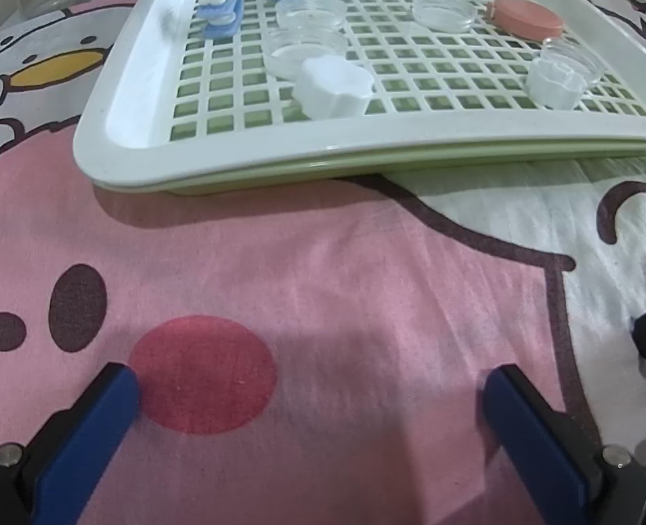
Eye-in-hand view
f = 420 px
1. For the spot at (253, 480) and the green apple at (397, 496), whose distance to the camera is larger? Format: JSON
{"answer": null}
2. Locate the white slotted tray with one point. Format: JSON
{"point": [128, 108]}
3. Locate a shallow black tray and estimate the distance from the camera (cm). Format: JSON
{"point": null, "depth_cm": null}
